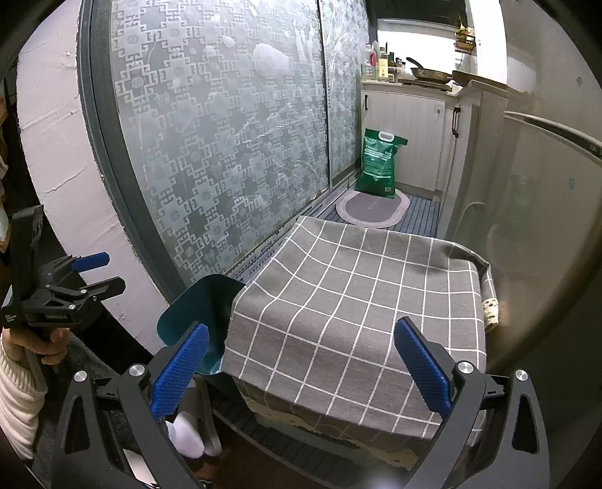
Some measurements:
Input: how far is pixel x=429, y=423 from pixel x=179, y=429 in real life
(in millimetres) Say it as you would aloud.
Output: Five hundred seventy-nine millimetres
Input: Who's closer to the camera, pixel x=462, y=247 or pixel x=429, y=423?
Output: Pixel x=429, y=423
Input: How far off is pixel x=179, y=429 from whoever took this picture in millimetres? Say it as you would aloud.
Output: Four hundred one millimetres
Input: How far is pixel x=332, y=95 from where the picture was taken in millimetres? Say it as you would aloud.
Output: Nine hundred ninety-six millimetres
Input: distance from camera to pixel x=216, y=240 in millimetres? Say it as you would aloud.
Output: Six hundred seventy-six millimetres
